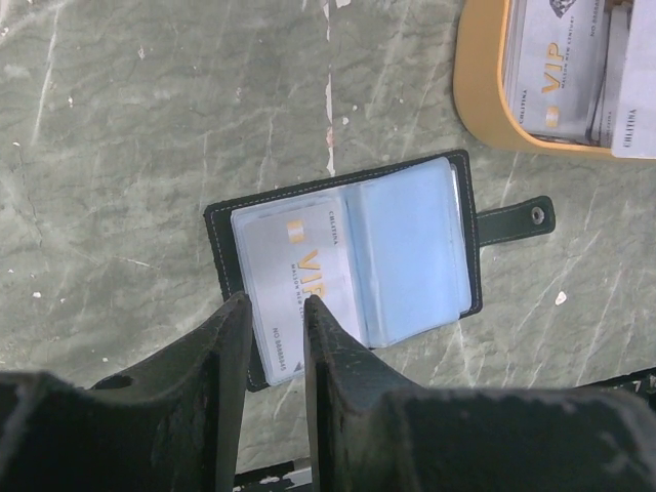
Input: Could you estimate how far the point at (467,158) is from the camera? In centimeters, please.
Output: 26.9 centimeters
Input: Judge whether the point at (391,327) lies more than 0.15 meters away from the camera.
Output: yes
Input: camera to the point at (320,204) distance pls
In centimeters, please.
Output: 23.1 centimeters
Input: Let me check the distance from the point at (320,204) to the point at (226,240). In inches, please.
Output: 2.0 inches
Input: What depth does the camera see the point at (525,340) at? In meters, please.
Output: 0.315 meters
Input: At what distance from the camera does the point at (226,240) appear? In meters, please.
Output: 0.219 meters
